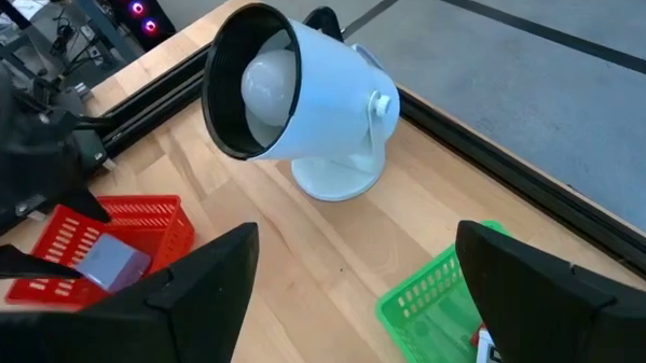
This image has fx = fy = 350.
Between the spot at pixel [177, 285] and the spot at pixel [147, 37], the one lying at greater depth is the spot at pixel [147, 37].
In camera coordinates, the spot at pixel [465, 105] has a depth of 1.45 meters.
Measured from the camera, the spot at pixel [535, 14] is 1.63 meters away.
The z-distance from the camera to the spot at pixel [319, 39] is 0.24 meters.
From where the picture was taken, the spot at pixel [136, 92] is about 0.53 meters away.
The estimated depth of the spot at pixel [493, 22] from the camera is 1.68 meters.
